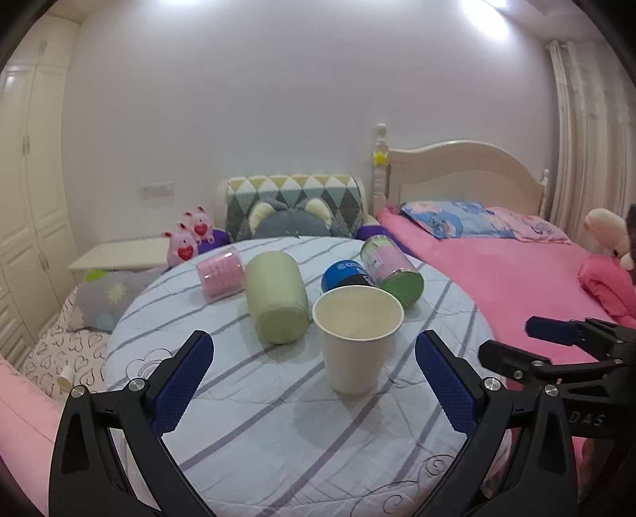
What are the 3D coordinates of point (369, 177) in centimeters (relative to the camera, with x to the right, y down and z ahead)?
(31.2, -46.5, 128.5)

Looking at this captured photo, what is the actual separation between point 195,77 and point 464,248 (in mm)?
1590

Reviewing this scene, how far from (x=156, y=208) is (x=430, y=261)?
58.16 inches

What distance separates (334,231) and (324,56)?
0.962m

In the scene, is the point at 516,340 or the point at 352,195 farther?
the point at 352,195

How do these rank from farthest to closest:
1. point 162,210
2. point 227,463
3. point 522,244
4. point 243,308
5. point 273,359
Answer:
point 162,210
point 522,244
point 243,308
point 273,359
point 227,463

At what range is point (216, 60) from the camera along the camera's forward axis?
2.991ft

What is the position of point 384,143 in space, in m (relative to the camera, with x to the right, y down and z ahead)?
(0.380, -0.620, 1.156)

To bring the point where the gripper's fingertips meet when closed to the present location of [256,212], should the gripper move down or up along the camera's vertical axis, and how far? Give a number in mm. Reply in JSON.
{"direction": "up", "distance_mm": 246}

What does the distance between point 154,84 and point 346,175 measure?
4.178ft

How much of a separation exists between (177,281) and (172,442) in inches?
11.84

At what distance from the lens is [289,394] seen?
0.204 m

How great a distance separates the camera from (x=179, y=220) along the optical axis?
1.292 meters

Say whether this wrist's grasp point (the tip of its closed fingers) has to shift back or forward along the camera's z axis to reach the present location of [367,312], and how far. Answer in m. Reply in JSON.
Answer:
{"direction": "forward", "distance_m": 0.084}

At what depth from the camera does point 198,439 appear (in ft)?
0.488

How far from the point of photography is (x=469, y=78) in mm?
1004

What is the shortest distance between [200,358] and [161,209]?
1484mm

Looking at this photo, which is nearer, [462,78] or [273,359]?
[273,359]

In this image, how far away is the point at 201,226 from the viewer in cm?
91.9

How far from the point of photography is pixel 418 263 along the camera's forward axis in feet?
1.493

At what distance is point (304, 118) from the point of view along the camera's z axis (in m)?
1.122

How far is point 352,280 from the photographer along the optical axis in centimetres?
28.5

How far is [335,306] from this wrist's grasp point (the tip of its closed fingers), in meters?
0.084

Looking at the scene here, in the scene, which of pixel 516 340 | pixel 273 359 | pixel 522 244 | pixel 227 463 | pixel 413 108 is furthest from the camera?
pixel 413 108

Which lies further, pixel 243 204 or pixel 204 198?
pixel 204 198

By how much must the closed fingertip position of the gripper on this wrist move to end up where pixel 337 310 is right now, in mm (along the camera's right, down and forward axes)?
(22, 9, 83)

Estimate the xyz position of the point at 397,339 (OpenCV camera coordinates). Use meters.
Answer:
(0.100, 0.093, 0.268)
